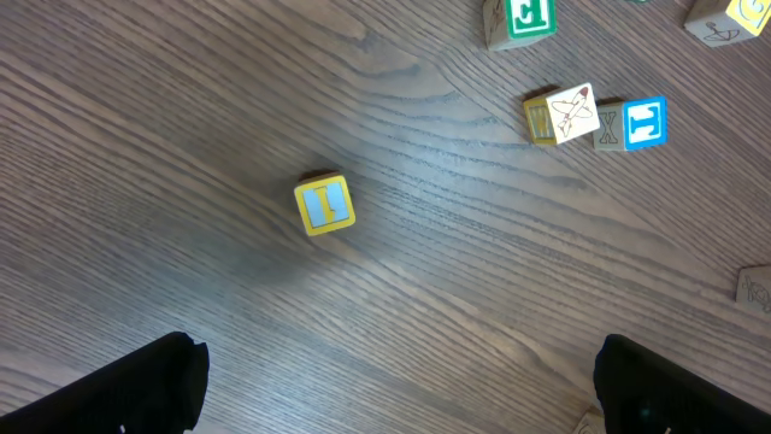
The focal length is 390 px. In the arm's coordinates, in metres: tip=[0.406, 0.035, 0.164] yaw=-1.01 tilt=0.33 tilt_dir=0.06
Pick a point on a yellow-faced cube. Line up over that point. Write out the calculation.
Yellow-faced cube: at (322, 194)
Going straight down, the gripper lands at: (344, 226)
Offset right in the image ≈ -0.014 m
Offset up in the image ≈ 0.025 m
Image right, in the arm's axes = (cos(yaw), sin(yaw)) = (cos(-1.01), sin(-1.01)) = (0.532, -0.847)
Image up, in the arm's axes = (-sin(yaw), cos(yaw)) = (0.847, 0.532)
Move = offset right · image right + offset up · image up = -0.014 · (0.532, -0.847) + 0.025 · (0.847, 0.532) = (0.014, 0.025) m
Goal = tip + move = (0.406, 0.035) + (0.014, 0.025) = (0.420, 0.060) m
Length of the move = √(0.014² + 0.025²) = 0.029 m
Lined up to begin with (within 0.02 m)? 0.029 ≥ 0.02, so no
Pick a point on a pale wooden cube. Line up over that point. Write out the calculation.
Pale wooden cube: at (521, 19)
Going straight down, the gripper lands at: (344, 226)
Offset right in the image ≈ 0.100 m
Offset up in the image ≈ 0.125 m
Image right, in the arm's axes = (cos(yaw), sin(yaw)) = (cos(-1.01), sin(-1.01)) = (0.532, -0.847)
Image up, in the arm's axes = (-sin(yaw), cos(yaw)) = (0.847, 0.532)
Move = offset right · image right + offset up · image up = 0.100 · (0.532, -0.847) + 0.125 · (0.847, 0.532) = (0.159, -0.018) m
Goal = tip + move = (0.406, 0.035) + (0.159, -0.018) = (0.565, 0.017) m
Length of the move = √(0.159² + (-0.018)²) = 0.160 m
Lined up to begin with (within 0.02 m)? 0.160 ≥ 0.02, so no
